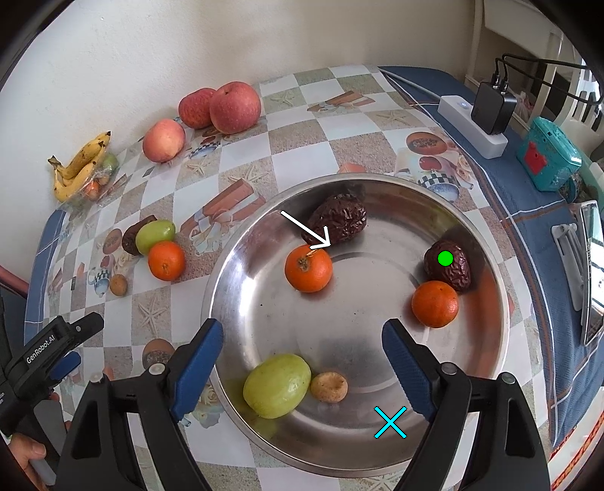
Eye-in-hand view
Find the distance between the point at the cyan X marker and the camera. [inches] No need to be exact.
5 in.
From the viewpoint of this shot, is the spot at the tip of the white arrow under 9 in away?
Yes.
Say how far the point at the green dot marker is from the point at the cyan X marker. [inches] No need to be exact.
5 in.
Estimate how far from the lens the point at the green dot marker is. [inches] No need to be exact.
6 in.
